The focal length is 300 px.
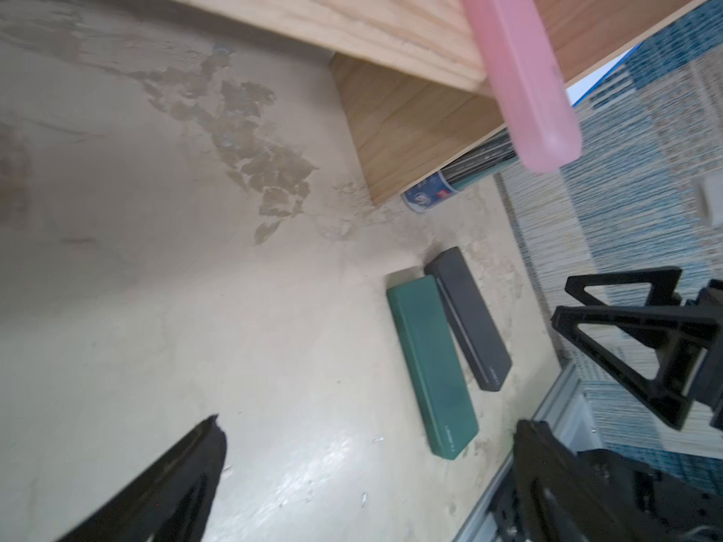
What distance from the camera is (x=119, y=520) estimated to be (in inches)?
2.50

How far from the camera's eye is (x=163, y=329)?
233 mm

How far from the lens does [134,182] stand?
0.244 m

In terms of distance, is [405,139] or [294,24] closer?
[294,24]

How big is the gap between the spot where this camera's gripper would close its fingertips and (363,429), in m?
0.237

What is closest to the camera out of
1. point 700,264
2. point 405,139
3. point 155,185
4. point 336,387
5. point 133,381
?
point 133,381

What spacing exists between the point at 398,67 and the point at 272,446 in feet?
0.884

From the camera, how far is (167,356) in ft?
0.757

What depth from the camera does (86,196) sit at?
224 millimetres

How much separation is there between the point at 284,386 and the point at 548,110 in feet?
0.897

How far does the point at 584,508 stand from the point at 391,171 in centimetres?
34.8

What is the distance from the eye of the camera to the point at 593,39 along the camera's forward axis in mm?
207

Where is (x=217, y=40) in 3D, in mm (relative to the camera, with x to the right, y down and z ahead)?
(-150, -226, 317)

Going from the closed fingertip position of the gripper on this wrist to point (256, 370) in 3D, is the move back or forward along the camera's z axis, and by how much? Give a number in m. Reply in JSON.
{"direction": "forward", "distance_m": 0.167}

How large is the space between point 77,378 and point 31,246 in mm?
85

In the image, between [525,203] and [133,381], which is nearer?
[133,381]

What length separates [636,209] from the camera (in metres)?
0.531

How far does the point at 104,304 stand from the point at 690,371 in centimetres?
36.9

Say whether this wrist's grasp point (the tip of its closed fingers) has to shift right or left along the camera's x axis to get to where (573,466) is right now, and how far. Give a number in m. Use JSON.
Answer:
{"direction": "right", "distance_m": 0.048}

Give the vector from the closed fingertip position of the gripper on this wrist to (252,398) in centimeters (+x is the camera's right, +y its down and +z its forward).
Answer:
(-9.3, 5.0, 16.1)

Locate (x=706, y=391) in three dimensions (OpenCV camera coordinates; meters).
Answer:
(0.189, 0.061, 0.160)

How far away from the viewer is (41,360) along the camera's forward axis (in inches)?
7.61

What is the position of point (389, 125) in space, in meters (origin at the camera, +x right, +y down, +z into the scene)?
(0.035, -0.166, 0.363)

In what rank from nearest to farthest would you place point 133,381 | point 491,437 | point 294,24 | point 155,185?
1. point 294,24
2. point 133,381
3. point 155,185
4. point 491,437

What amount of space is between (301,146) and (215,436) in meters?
0.309

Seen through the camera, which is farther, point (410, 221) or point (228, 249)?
point (410, 221)

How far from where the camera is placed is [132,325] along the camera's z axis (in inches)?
8.76
